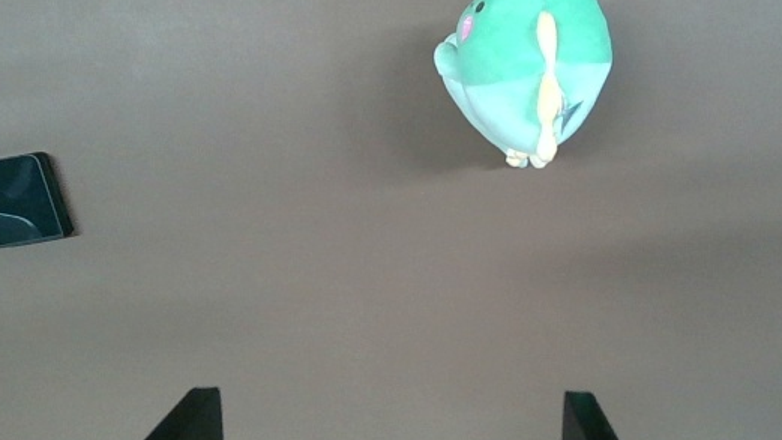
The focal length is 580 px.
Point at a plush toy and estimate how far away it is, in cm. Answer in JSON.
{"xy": [524, 63], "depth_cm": 36.3}
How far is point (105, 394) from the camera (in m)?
0.609
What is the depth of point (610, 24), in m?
0.529
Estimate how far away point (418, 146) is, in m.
0.553
